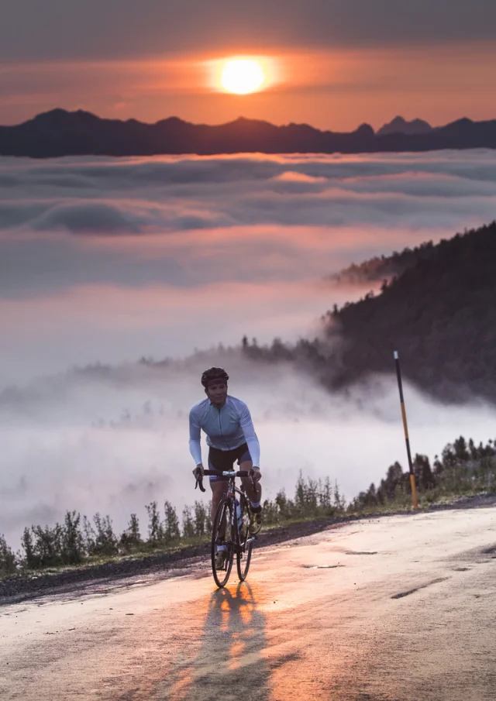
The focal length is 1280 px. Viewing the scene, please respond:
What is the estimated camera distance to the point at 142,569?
15.3 metres

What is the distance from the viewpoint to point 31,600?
12922 millimetres

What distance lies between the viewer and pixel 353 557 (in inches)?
577

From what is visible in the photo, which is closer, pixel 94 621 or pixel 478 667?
pixel 478 667

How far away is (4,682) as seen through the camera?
840 cm

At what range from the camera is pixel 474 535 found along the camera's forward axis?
1612cm

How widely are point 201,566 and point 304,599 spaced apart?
3659 millimetres

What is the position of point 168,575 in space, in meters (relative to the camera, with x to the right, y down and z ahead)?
(-0.88, 2.50, 14.22)

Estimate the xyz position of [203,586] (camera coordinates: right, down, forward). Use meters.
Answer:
(-0.44, 2.35, 12.70)

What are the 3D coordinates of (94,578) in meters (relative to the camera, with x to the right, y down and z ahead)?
(-1.80, 2.67, 14.99)

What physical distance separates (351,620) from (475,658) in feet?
5.88

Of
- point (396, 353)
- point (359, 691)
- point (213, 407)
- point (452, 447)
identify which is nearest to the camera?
point (359, 691)

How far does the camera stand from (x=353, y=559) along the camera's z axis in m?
14.4

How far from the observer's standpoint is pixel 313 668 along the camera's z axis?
323 inches

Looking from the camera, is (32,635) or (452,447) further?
(452,447)

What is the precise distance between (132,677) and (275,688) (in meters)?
1.07

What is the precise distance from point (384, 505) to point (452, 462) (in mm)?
7475

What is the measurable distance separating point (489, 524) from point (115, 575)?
5.53m

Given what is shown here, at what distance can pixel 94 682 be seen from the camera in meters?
8.20

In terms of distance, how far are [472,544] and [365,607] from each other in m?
4.75

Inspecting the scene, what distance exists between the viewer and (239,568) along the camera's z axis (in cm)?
1259

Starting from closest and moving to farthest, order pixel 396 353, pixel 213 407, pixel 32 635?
pixel 32 635
pixel 213 407
pixel 396 353

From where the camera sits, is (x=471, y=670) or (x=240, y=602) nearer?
(x=471, y=670)
